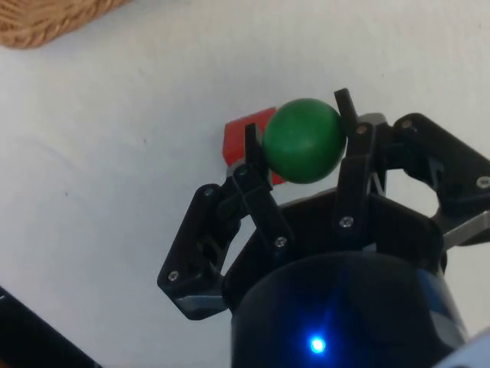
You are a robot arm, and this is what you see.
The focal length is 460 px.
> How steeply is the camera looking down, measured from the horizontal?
Around 51°.
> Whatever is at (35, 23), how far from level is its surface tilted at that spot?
Around 63°.
